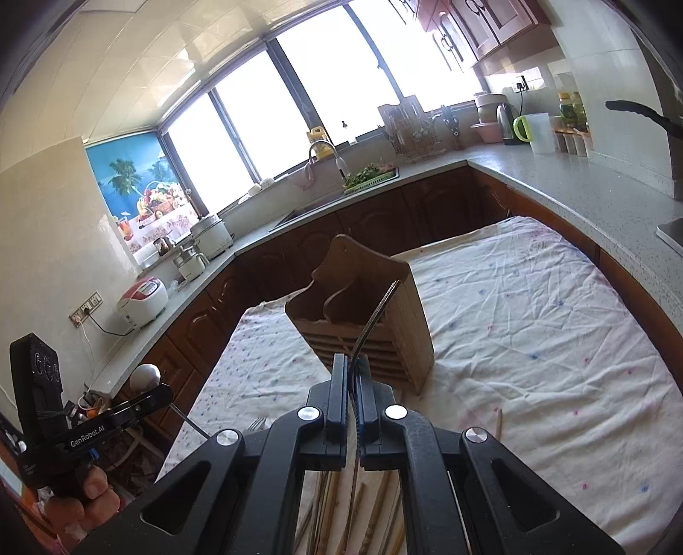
the spot at pixel x=548, y=413 or the spot at pixel x=436, y=360 nearer to camera
a. the spot at pixel x=548, y=413
b. the spot at pixel x=436, y=360
a
Along the viewing direction, how far away is the spot at pixel x=498, y=129?
a. 1032 mm
b. 547 mm
a
What's the as-the-crow-flies distance from the spot at pixel x=344, y=362 to the spot at pixel x=412, y=351?
a. 126 mm
b. 179 mm
c. 89 mm
d. 63 mm
b
What's the range from the camera to the spot at pixel x=167, y=190?
a. 1789 mm
b. 1236 mm
a
Let me know the depth of the spot at pixel x=313, y=103.
a. 390 mm
b. 1573 mm
c. 784 mm
d. 3159 mm
b
